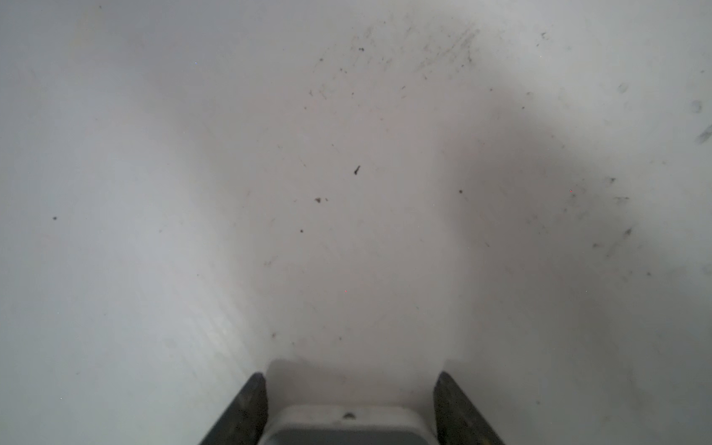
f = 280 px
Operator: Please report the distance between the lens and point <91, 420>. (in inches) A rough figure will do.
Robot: 4in
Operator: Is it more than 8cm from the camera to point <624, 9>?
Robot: Yes
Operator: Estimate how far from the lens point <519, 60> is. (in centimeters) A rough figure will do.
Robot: 12cm
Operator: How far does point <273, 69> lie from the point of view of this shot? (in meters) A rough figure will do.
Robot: 0.11m
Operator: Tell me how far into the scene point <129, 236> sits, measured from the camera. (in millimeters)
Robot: 98mm
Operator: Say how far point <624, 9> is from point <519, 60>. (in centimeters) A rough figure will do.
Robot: 5cm
